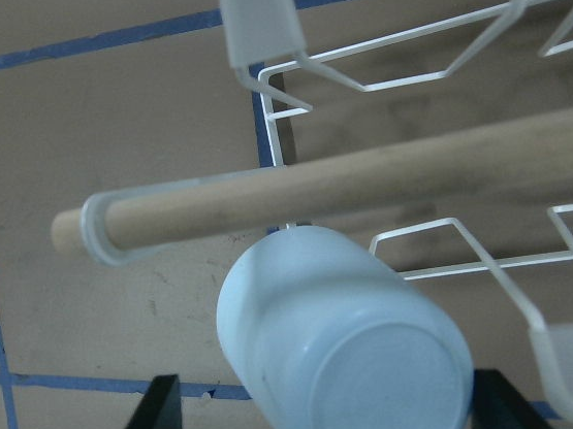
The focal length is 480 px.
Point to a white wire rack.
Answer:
(260,9)

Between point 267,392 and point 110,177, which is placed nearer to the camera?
point 267,392

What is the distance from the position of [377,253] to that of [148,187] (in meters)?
0.156

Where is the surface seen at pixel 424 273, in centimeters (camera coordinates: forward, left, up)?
(27.0, -7.8, -3.4)

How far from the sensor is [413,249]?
27.1 centimetres

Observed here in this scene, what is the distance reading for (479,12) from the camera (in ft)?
0.796

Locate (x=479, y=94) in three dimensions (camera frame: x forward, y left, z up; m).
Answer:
(0.250, -0.102, 0.064)

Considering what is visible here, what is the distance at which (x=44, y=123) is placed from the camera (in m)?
0.338

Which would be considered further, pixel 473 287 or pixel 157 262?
pixel 157 262

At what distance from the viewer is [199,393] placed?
33.0 cm

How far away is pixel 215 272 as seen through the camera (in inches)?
12.32

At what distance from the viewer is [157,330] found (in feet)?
1.094

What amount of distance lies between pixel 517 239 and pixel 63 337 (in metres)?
0.319

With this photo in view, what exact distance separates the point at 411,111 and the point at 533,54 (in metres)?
0.066

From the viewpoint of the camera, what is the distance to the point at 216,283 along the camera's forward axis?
0.313 metres

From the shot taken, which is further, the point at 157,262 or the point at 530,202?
the point at 157,262

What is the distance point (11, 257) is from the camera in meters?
0.365

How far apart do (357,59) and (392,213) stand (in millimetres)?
89
